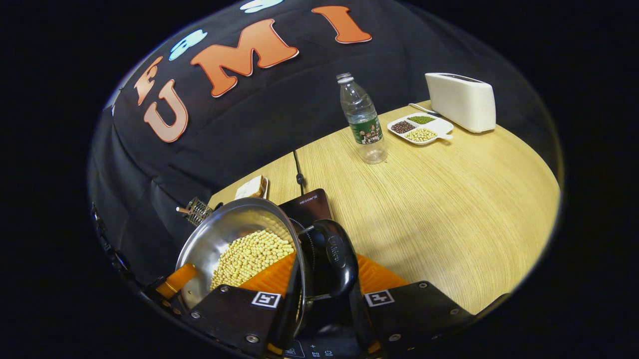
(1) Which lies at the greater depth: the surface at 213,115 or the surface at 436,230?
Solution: the surface at 213,115
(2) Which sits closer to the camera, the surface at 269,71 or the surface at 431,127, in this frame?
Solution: the surface at 431,127
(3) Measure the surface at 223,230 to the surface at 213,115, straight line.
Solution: 0.506 m
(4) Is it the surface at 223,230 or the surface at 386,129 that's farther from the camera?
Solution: the surface at 386,129
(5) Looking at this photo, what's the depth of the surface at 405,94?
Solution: 0.540 m
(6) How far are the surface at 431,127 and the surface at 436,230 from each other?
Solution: 0.316 m
